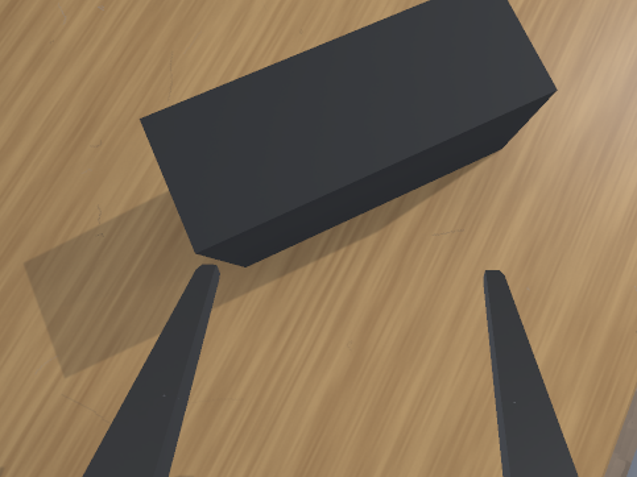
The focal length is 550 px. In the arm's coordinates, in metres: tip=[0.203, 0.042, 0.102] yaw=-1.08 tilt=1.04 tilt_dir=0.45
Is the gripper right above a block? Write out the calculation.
Block: at (348, 124)
Going straight down, the gripper lands at: (355, 284)
Gap right in the picture ≈ -0.003 m
Gap up in the picture ≈ 0.048 m
Picture right, in the arm's axes = (cos(yaw), sin(yaw)) = (cos(-1.08), sin(-1.08)) = (0.471, -0.882)
Picture up, in the arm's axes = (-sin(yaw), cos(yaw)) = (0.882, 0.471)
Move = gap right × picture right + gap up × picture up = -0.003 × (0.471, -0.882) + 0.048 × (0.882, 0.471) = (0.041, 0.025) m
Target = tip + move = (0.203, 0.042) + (0.041, 0.025) = (0.244, 0.067) m
Length of the move = √(0.041² + 0.025²) = 0.048 m
Lined up (within 0.02 m)? 0.048 ≥ 0.02, so no
